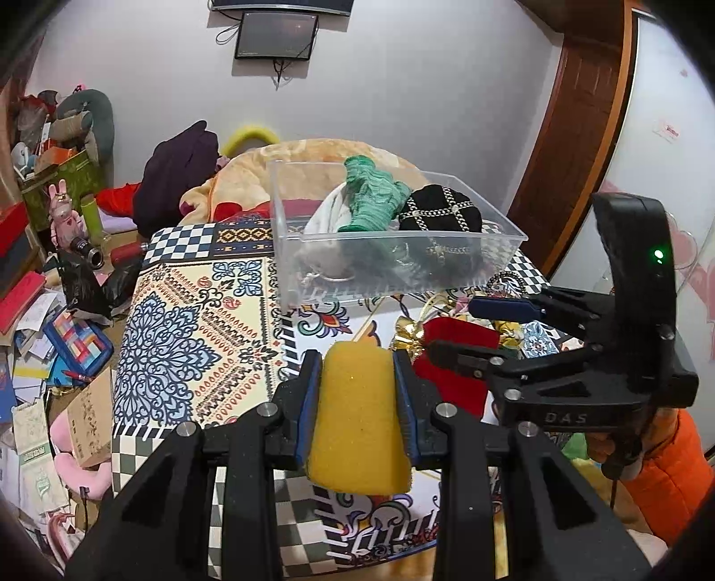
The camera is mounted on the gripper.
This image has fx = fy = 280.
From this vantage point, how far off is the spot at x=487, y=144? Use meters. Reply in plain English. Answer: The spot at x=487, y=144 has a depth from the camera of 1.776 meters.
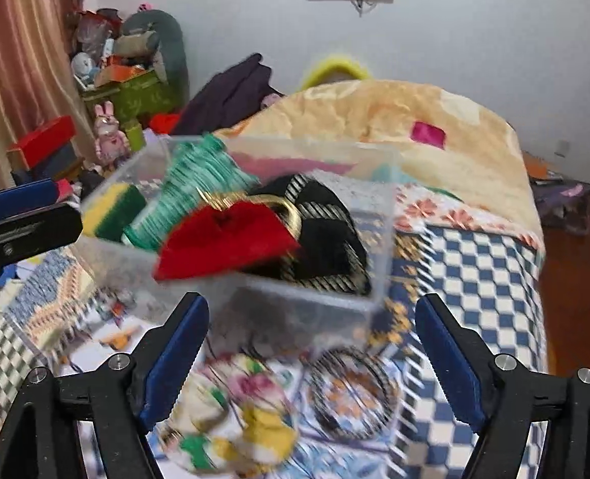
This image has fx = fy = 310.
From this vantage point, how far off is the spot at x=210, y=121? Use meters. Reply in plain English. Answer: The spot at x=210, y=121 has a depth from the camera of 0.835 meters.
